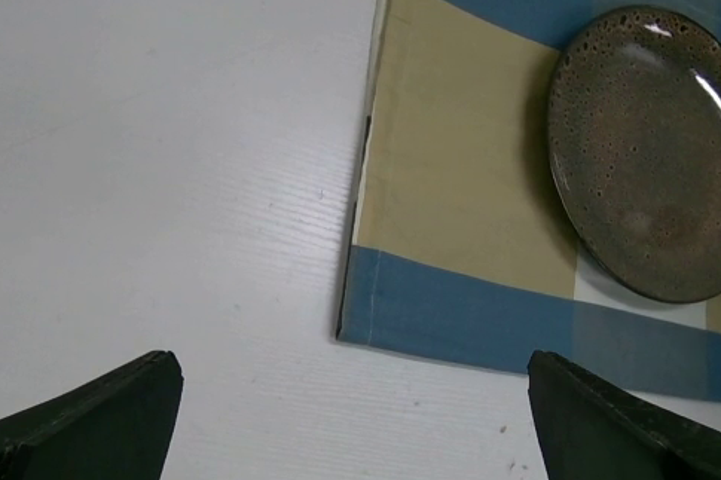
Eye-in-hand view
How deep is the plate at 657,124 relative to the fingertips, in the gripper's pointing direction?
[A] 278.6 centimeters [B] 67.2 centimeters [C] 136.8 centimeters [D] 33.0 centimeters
D
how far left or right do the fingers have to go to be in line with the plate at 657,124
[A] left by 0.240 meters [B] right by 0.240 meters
B
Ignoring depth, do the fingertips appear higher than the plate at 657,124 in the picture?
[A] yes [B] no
B
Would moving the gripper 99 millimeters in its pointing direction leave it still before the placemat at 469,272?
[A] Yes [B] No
A
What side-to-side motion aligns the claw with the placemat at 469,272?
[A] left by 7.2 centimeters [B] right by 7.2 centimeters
B
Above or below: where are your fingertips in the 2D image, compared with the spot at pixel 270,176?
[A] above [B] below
B
